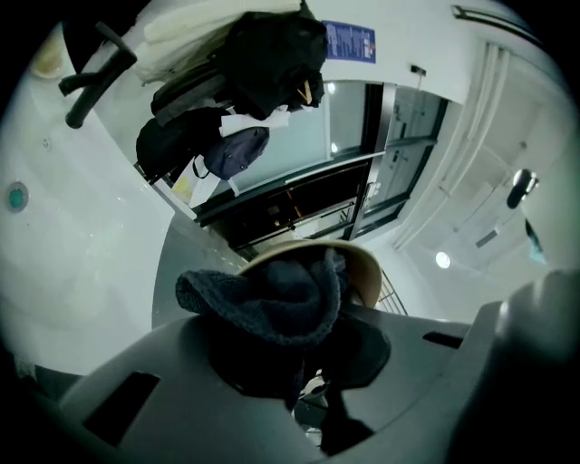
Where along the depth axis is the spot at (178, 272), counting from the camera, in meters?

1.017 m

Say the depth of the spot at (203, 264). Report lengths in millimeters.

1430 mm

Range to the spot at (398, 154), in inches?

76.2 in

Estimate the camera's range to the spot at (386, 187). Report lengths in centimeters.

259.8 cm

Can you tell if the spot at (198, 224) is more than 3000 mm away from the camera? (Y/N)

N

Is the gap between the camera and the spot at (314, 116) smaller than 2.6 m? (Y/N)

Y

